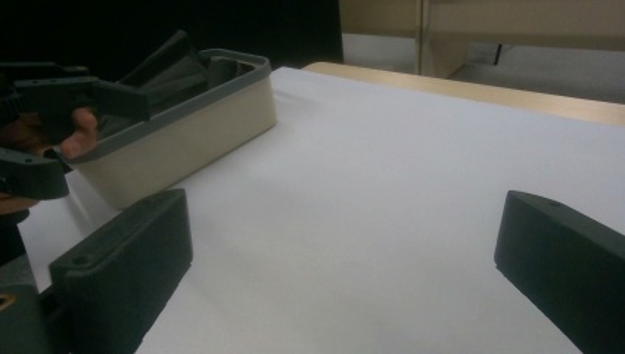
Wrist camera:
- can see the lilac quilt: No
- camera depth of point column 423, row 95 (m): 0.473
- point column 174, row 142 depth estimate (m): 0.371
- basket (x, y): column 214, row 129
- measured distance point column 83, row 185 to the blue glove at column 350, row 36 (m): Not in view
